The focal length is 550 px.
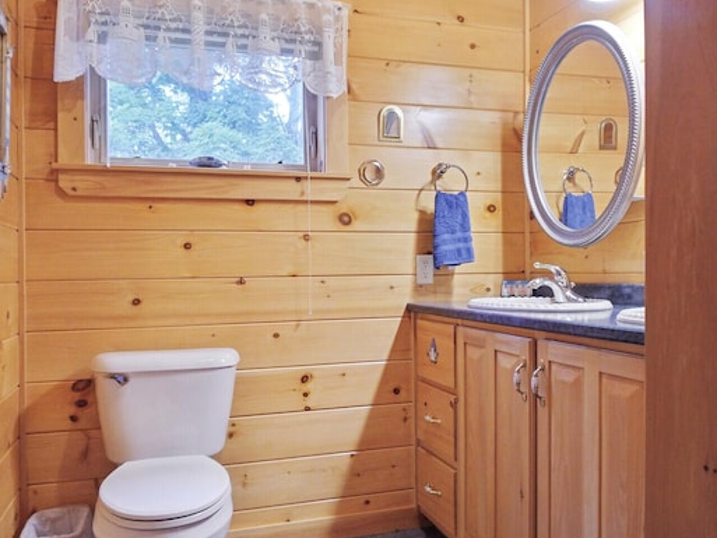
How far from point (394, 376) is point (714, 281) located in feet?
5.78

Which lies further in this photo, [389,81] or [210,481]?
[389,81]

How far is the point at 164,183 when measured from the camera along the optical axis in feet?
6.31

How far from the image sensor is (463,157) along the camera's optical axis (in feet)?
7.52

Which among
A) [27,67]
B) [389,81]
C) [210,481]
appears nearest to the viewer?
[210,481]

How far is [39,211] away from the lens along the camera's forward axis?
5.99 feet

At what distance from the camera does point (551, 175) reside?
7.04 feet

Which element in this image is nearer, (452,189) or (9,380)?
(9,380)

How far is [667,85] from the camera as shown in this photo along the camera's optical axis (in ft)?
1.73

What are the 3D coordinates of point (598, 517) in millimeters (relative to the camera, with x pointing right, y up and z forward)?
(537, -557, 1225)

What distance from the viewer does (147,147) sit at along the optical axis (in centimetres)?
199

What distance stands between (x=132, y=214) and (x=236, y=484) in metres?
1.05

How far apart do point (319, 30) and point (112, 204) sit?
3.22 ft

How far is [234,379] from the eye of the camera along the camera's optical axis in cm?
186

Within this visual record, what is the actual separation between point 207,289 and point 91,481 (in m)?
0.77

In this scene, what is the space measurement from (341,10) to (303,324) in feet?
3.90

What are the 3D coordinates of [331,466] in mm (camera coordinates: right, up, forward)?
(-104, -767, 2109)

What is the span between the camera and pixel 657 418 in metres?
0.53

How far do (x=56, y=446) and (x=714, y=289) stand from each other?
6.56ft

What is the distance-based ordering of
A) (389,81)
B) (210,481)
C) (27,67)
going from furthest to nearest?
(389,81) > (27,67) > (210,481)

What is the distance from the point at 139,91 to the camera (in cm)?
200

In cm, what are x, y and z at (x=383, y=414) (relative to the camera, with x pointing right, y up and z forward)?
(10, -58, 217)

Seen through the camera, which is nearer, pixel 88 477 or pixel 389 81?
pixel 88 477
